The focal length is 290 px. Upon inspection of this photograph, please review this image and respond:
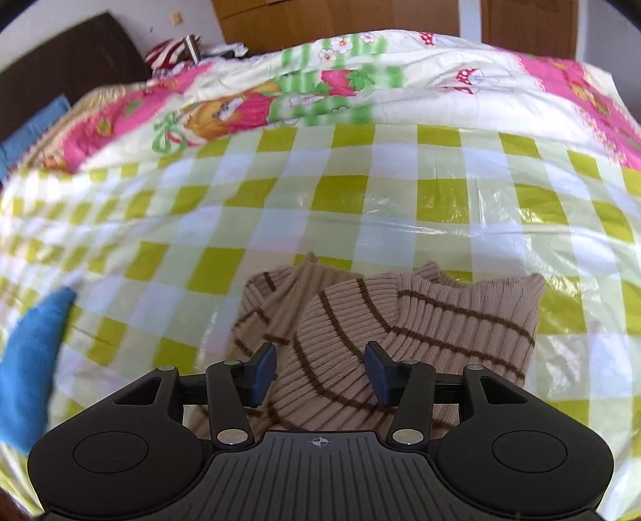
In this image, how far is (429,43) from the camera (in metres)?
0.636

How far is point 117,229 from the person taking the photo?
0.393 metres

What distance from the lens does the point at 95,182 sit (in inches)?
19.55

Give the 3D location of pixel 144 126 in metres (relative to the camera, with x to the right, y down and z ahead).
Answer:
(-0.386, -0.329, 0.513)

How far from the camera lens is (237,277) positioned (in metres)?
0.285

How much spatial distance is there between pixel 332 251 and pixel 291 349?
11.2cm

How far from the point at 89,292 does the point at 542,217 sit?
55.2 centimetres

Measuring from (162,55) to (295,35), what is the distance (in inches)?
38.29

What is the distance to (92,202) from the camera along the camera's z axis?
1.573ft

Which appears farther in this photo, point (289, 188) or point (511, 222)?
point (289, 188)

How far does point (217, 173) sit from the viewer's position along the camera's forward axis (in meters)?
0.396

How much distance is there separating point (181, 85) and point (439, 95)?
3.226 ft

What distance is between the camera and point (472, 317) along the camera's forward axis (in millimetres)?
185

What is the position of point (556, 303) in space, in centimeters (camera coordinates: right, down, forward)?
(20.1, 2.3, 19.7)

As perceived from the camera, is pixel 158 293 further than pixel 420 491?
Yes

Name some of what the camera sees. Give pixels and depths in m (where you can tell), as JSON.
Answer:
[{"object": "sweater", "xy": [400, 328], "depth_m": 0.193}, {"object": "blue cloth", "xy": [28, 360]}, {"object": "dark headboard", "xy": [60, 68]}]

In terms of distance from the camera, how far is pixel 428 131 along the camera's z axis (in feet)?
1.094
